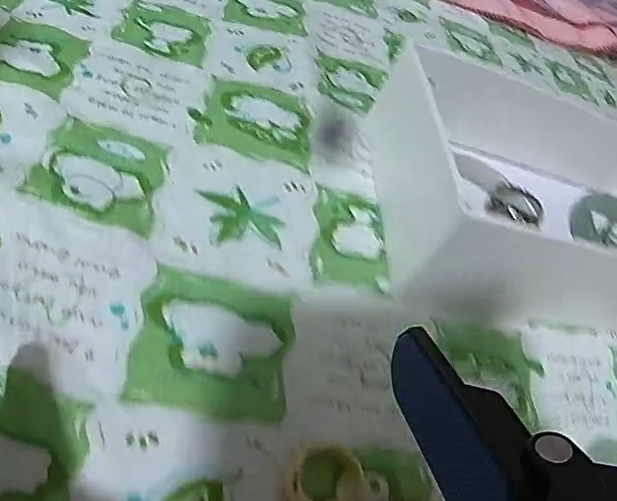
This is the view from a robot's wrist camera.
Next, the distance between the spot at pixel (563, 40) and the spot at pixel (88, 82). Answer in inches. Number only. 15.6
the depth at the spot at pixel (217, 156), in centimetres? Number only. 19.2
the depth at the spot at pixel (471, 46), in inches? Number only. 13.2
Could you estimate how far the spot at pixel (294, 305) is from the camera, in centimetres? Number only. 16.8
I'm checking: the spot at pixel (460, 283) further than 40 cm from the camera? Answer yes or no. no
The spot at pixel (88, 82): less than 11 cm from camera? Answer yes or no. no
